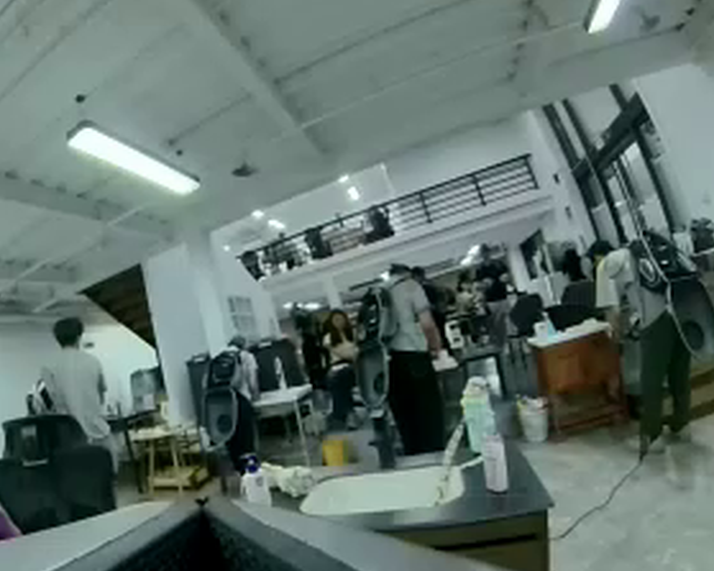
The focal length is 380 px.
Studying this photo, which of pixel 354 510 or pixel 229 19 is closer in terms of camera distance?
pixel 354 510

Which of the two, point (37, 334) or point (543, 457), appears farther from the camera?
point (37, 334)

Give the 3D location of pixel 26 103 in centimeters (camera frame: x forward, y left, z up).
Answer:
(153.9, 174.5, 110.8)

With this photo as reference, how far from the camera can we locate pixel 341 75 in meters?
2.650

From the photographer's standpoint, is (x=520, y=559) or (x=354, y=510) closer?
(x=520, y=559)

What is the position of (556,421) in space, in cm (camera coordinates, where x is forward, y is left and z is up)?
(305.7, -161.6, -100.9)

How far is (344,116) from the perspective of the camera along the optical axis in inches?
125.80

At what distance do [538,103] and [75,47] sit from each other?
143.01 inches

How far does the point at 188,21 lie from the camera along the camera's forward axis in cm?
146.0

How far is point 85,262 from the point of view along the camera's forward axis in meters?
3.885

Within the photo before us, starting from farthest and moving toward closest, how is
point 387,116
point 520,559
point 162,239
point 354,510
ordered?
point 162,239 > point 387,116 > point 354,510 > point 520,559

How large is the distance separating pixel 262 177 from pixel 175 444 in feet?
8.866

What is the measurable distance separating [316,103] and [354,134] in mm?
733

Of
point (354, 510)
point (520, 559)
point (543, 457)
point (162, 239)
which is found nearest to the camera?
point (520, 559)

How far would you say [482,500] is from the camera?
2.898ft

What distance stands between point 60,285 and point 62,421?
143.31 inches

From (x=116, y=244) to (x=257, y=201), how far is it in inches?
71.71

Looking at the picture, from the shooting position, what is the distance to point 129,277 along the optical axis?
4.214m

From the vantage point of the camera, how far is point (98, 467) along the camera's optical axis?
106.9 cm

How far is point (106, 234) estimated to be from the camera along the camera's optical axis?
3589 mm

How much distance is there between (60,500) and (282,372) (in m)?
2.783

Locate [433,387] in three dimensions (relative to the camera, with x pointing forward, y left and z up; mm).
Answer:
(2760, -547, -692)

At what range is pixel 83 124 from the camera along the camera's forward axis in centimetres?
162.5
